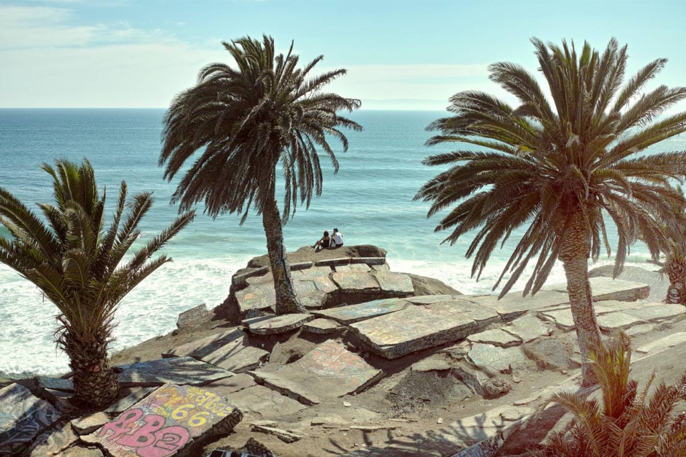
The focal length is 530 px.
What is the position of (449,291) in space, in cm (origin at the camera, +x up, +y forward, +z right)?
(-251, 2109, 421)

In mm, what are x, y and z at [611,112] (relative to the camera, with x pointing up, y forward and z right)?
(2011, 9258, 4681)

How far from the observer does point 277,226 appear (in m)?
15.4

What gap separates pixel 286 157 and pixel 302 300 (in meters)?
4.80

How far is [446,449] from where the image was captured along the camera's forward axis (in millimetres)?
7766

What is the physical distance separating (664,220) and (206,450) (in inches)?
321

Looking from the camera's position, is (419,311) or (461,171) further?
(419,311)

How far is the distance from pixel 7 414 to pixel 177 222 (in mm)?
4297

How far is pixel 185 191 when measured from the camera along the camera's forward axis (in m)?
15.5

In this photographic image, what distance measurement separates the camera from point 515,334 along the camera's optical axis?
508 inches

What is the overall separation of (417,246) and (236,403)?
84.6 feet

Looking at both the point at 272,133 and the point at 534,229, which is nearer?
the point at 534,229

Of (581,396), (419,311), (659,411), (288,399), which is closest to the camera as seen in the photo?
(659,411)

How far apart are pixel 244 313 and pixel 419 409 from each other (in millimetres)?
7524

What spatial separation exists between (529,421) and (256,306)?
10.2 m

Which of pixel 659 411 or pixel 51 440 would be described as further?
pixel 51 440

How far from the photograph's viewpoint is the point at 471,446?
7.25 meters

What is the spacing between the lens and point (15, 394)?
8.88 m

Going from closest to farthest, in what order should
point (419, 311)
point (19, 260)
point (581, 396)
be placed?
point (581, 396) → point (19, 260) → point (419, 311)

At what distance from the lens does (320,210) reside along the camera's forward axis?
4556cm

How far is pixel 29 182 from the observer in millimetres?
54750

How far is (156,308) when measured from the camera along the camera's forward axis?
2297 cm

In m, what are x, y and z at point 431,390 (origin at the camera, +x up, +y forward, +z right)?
(-3.37, 11.03, 1.83)
